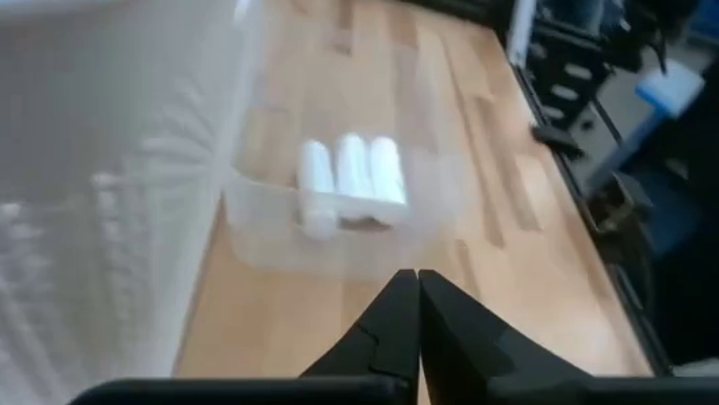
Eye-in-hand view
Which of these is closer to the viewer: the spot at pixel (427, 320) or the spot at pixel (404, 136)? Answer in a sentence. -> In this photo, of the spot at pixel (427, 320) and the spot at pixel (404, 136), the one closer to the camera is the spot at pixel (427, 320).
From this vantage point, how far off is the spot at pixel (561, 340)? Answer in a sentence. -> The depth of the spot at pixel (561, 340) is 12.3 in.
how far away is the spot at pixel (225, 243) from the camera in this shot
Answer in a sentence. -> The spot at pixel (225, 243) sits 11.6 in from the camera.
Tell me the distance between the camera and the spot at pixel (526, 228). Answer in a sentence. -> The spot at pixel (526, 228) lies at roughly 15.3 in from the camera.
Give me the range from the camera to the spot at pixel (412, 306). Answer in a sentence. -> Looking through the camera, the spot at pixel (412, 306) is about 3.2 in away.
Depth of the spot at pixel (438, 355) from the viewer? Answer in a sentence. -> In camera coordinates, the spot at pixel (438, 355) has a depth of 3.2 in.
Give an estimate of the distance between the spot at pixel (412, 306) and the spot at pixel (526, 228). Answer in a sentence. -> The straight-line distance between the spot at pixel (412, 306) and the spot at pixel (526, 228) is 13.3 in.
